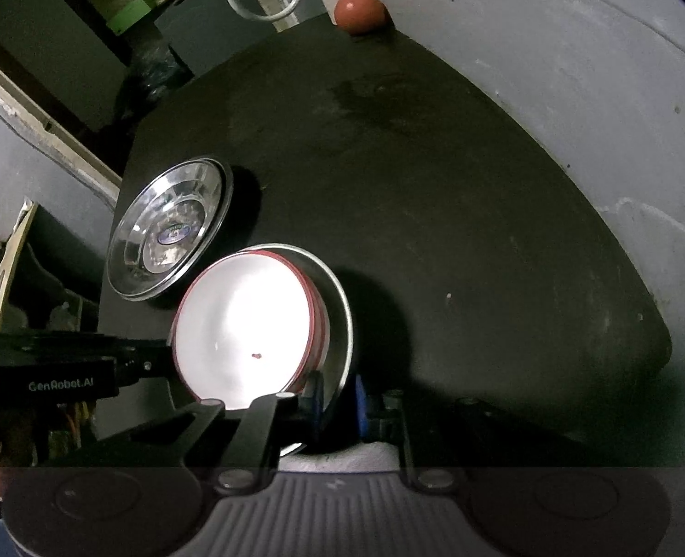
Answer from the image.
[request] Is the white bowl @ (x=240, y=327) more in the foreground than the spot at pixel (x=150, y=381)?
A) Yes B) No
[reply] A) Yes
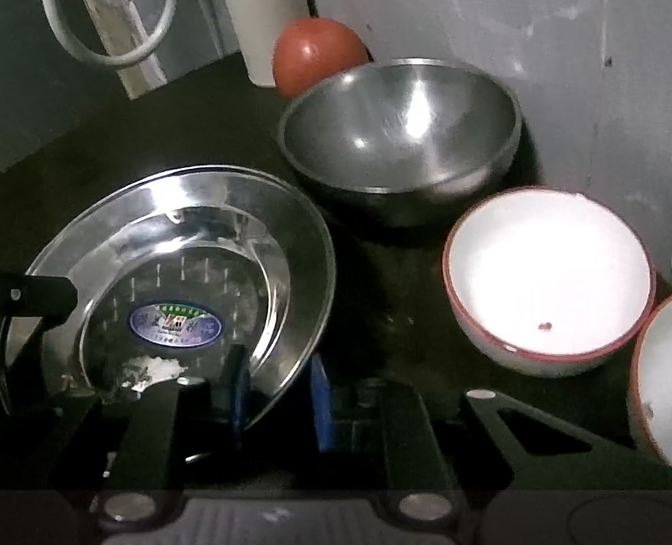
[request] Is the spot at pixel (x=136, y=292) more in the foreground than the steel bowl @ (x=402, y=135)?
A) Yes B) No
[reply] A) Yes
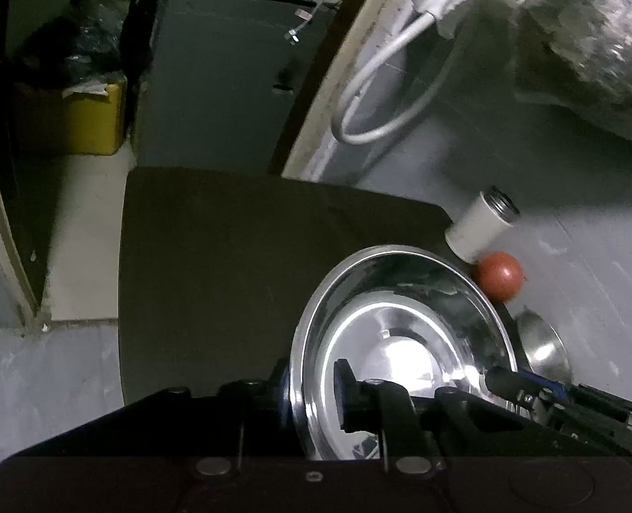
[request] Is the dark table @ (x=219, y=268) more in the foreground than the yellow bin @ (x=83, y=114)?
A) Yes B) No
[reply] A) Yes
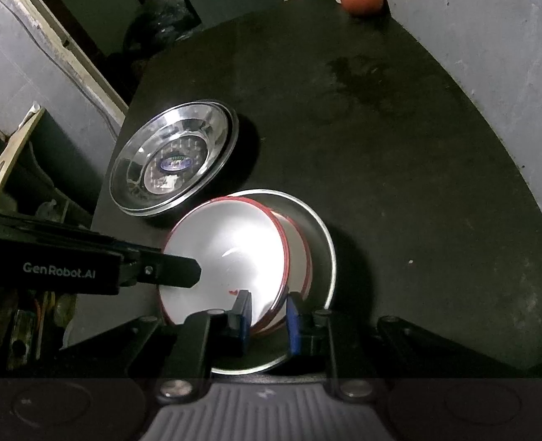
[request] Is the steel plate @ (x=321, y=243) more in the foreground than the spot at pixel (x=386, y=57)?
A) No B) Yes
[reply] B) Yes
